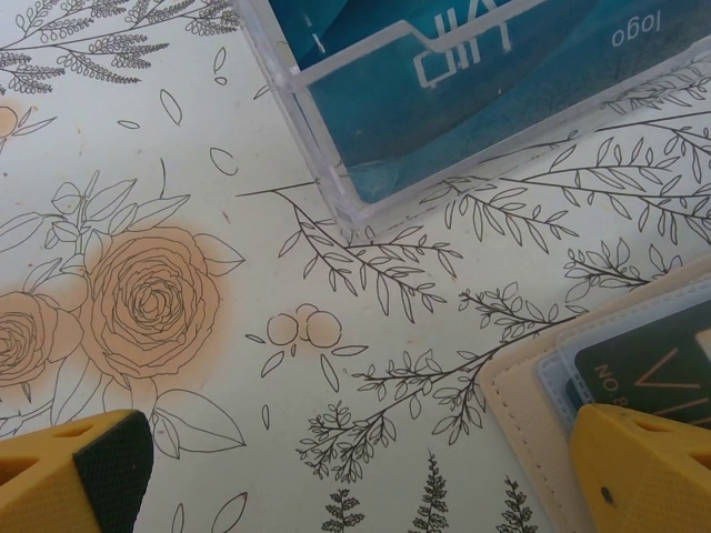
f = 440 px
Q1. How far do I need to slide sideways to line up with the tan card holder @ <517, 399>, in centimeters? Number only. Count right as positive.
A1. 3.7

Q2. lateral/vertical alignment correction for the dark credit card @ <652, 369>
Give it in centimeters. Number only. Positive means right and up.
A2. 6.4, 1.0

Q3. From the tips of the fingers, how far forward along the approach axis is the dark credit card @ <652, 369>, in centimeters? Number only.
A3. 0.8

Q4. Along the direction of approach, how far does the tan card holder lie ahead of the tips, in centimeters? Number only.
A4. 1.0

